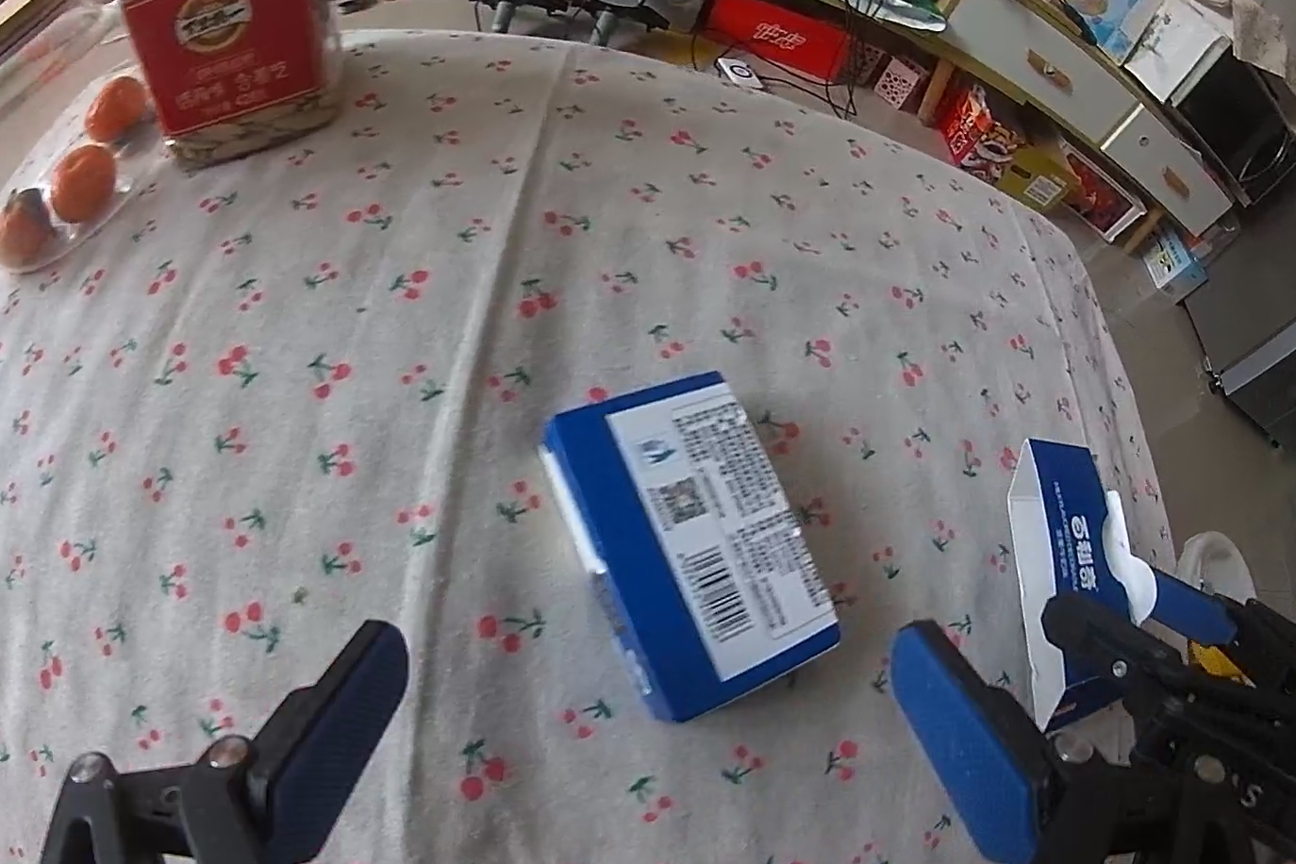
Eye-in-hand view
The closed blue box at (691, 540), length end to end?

89 mm

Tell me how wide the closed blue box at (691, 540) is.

60 mm

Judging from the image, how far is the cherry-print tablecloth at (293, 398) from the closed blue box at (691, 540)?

132 mm

